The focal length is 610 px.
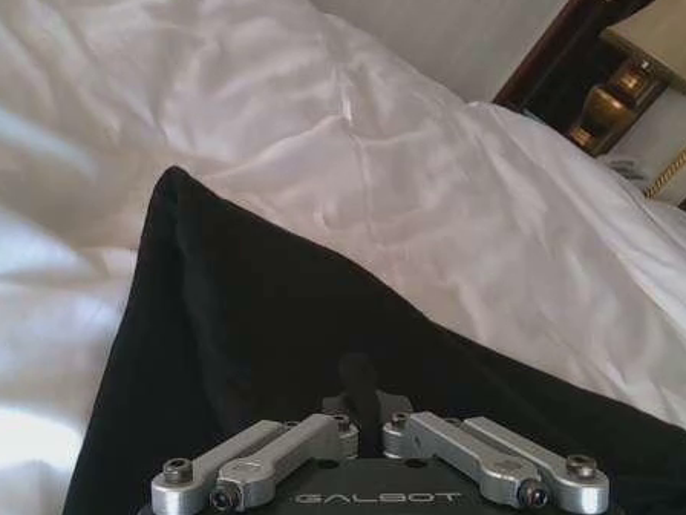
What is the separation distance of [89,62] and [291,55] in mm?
435

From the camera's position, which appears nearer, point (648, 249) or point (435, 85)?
point (648, 249)

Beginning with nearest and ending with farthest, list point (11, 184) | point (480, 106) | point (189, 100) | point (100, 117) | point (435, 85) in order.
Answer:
point (11, 184), point (100, 117), point (189, 100), point (435, 85), point (480, 106)

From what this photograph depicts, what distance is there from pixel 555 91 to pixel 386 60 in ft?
8.952

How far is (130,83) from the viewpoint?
489mm

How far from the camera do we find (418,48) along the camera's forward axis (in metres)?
3.609

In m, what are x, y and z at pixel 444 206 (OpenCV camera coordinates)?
(0.121, -0.061, 0.723)

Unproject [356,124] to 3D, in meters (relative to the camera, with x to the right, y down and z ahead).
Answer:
(0.016, -0.168, 0.773)

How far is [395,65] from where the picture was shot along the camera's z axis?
4.449 feet

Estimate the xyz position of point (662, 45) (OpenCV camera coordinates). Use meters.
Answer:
(1.206, -0.801, 2.313)

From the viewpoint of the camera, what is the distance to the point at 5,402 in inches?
8.54

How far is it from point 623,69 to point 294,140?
2389 mm

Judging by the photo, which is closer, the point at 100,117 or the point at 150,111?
the point at 100,117

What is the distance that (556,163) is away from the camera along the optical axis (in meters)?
1.452

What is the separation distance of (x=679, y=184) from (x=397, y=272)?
2296mm

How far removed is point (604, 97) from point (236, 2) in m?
2.033

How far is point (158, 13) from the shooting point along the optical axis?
26.14 inches

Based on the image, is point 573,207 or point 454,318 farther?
point 573,207

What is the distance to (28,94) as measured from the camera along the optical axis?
360mm

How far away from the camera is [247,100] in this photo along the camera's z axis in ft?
2.031

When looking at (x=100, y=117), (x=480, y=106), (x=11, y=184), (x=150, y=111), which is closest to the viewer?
(x=11, y=184)

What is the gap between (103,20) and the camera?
0.549 m

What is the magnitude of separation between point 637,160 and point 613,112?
236 millimetres
